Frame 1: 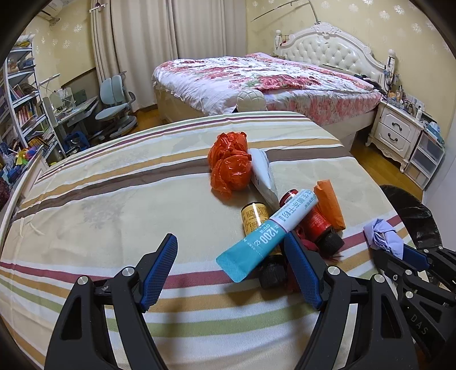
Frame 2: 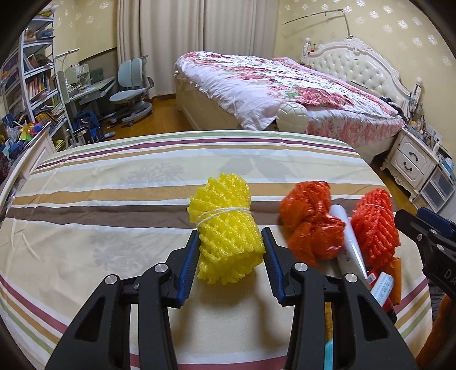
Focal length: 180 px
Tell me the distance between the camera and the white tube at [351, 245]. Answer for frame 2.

11.2 centimeters

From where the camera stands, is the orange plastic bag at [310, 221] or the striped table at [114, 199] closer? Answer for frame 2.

the orange plastic bag

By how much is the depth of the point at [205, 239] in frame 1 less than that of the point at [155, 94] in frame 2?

199.7 centimeters

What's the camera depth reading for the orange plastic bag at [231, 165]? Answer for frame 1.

16.7 centimeters

